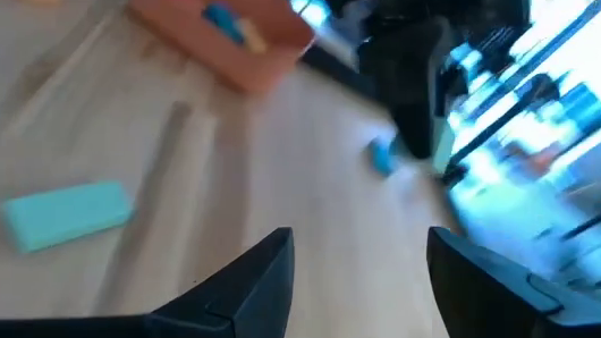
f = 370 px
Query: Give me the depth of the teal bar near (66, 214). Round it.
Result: 23 cm
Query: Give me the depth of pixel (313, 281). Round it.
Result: 32 cm
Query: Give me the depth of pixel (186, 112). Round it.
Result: 37 cm
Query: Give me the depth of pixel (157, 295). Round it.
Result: 24 cm
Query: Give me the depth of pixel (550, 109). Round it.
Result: 341 cm
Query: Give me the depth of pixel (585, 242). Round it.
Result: 311 cm
